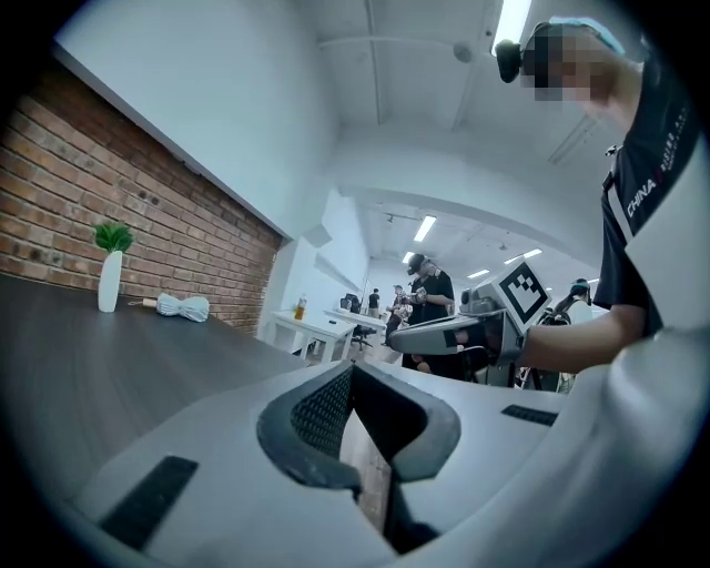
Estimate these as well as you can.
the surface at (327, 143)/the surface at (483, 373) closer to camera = The surface at (483, 373)
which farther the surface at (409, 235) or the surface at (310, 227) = The surface at (409, 235)
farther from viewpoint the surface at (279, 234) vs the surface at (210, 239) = The surface at (279, 234)
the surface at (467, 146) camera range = 4.7 ft
